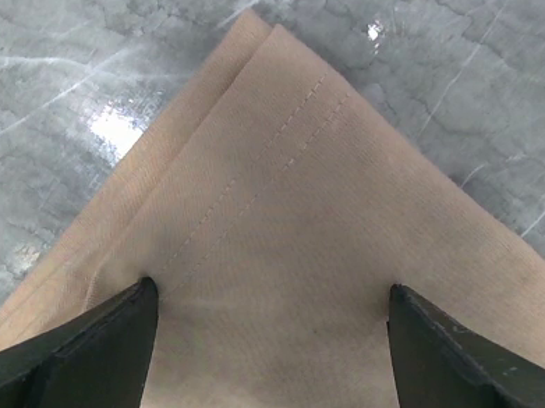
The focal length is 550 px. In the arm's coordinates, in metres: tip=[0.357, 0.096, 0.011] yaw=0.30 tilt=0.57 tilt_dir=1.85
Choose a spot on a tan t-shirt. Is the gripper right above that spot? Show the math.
Tan t-shirt: at (282, 201)
Where the gripper would land: (271, 285)
Gap right in the image ≈ 0.004 m
Gap up in the image ≈ 0.025 m
Image right, in the arm's axes = (cos(yaw), sin(yaw)) = (cos(0.30), sin(0.30)) = (0.955, 0.296)
Image up, in the arm's axes = (-sin(yaw), cos(yaw)) = (-0.296, 0.955)
Move = gap right × image right + gap up × image up = 0.004 × (0.955, 0.296) + 0.025 × (-0.296, 0.955) = (-0.004, 0.025) m
Goal = tip + move = (0.357, 0.096) + (-0.004, 0.025) = (0.353, 0.121) m
Distance to move = √((-0.004)² + 0.025²) = 0.025 m
Lined up (within 0.02 m)? 0.025 ≥ 0.02, so no
